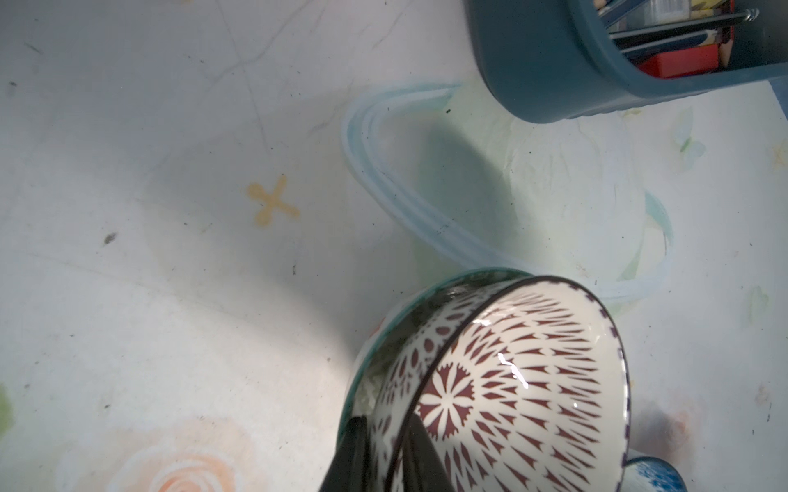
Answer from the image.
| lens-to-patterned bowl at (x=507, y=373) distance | 14 cm |
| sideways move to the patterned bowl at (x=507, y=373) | 6 cm to the right |
